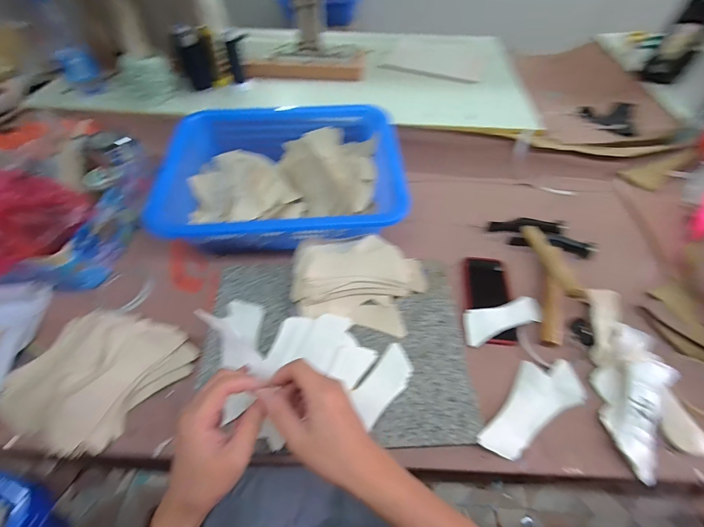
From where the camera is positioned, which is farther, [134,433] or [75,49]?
[75,49]

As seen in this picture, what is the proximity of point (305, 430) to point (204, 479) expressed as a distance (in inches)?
3.39

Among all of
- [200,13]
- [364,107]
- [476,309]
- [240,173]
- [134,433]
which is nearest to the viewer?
[134,433]

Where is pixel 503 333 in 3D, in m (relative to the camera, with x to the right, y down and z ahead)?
(0.242, 0.112, 0.518)

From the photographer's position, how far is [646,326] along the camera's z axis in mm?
545

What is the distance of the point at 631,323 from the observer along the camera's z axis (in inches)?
22.02

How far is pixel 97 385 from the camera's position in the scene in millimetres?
451

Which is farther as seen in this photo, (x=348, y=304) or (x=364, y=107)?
(x=364, y=107)

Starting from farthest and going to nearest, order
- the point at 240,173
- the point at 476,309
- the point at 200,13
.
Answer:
the point at 200,13 → the point at 240,173 → the point at 476,309

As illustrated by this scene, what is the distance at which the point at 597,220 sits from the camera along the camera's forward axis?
2.222 ft

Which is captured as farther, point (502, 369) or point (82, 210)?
point (82, 210)

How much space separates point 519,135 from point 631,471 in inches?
24.03

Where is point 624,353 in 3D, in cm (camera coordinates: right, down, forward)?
(40.5, 13.5, 48.1)

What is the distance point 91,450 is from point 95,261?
31.1cm

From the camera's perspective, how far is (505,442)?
42.7 centimetres

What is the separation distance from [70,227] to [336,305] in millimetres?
452

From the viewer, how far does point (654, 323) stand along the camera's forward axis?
54.1 centimetres

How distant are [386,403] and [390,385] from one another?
0.024 meters

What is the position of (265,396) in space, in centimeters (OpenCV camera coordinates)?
(-7.9, 12.3, 29.7)

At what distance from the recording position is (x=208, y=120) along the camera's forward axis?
65.5 centimetres

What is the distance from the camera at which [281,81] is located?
2.617 ft

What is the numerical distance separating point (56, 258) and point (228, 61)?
0.565 meters

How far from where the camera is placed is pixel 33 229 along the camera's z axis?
1.802 feet
